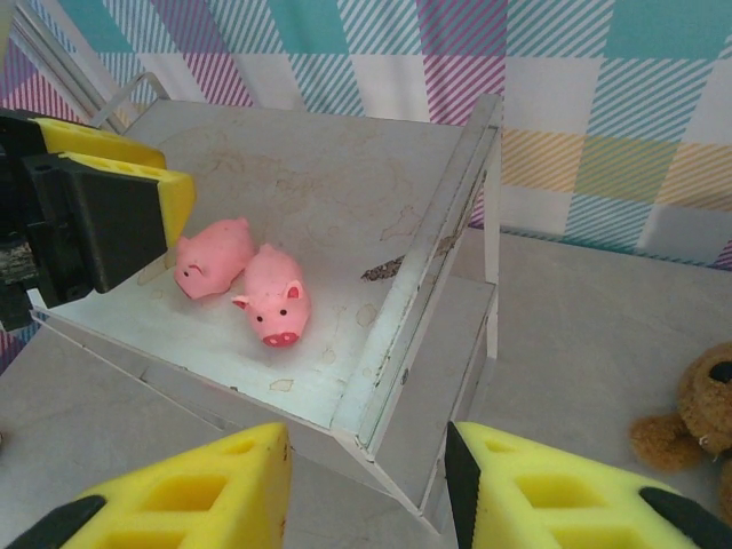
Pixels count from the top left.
Between point (239,456) and point (76,46), the one lying at greater depth is point (76,46).
Point (239,456) and point (530,253) sit about 59.1 centimeters from each other.
Point (76,46) and point (57,443) sit about 58.6 centimeters from each other.
